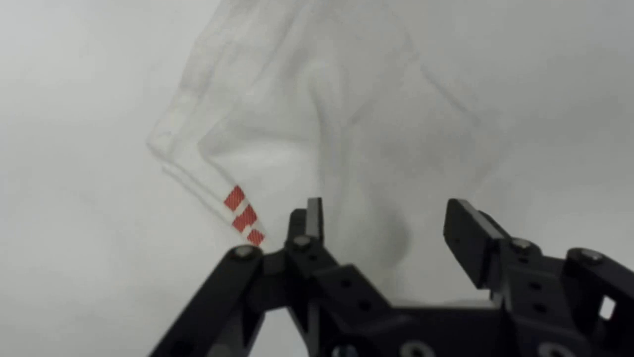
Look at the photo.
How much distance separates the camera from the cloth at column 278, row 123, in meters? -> About 0.238 meters.
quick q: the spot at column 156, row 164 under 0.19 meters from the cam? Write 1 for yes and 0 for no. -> 0
